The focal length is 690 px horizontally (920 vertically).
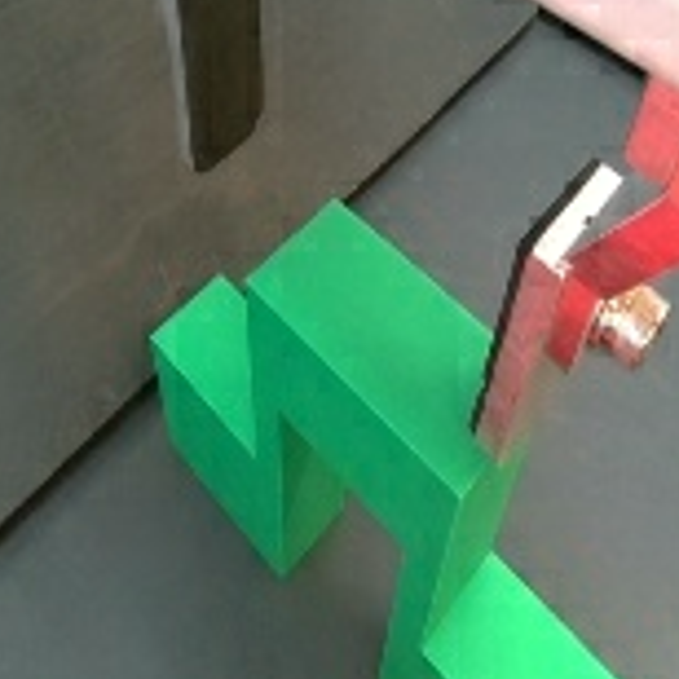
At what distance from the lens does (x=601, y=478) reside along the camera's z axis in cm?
25.4

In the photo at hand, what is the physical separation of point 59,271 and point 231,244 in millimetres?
68

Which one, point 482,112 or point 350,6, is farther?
point 482,112

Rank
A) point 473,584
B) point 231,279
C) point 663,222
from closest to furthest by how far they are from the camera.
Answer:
point 663,222, point 473,584, point 231,279

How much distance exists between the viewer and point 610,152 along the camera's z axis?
1.151 feet

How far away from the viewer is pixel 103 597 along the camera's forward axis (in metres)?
0.221

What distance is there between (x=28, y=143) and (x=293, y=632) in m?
0.151

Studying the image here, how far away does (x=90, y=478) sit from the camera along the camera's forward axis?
243 millimetres

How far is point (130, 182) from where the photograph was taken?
25.2cm

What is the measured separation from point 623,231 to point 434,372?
0.048 meters

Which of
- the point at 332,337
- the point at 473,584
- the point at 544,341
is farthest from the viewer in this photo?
the point at 473,584

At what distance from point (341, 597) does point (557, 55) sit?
0.272 m

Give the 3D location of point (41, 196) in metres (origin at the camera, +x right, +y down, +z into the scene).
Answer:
(-0.101, -0.037, 0.233)

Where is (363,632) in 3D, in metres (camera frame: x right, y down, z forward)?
(0.008, 0.071, 0.220)

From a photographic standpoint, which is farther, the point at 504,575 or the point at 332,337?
the point at 504,575

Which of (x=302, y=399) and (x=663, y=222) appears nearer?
(x=663, y=222)

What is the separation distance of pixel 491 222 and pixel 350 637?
16.5cm

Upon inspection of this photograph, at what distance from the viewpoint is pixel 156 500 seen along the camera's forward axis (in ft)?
0.788

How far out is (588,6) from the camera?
7.1 cm

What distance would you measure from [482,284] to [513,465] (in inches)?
6.03

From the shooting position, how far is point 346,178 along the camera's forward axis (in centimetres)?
31.1

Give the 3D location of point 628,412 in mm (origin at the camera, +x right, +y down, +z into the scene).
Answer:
(111, 21, 270)

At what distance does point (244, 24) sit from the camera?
0.166 meters
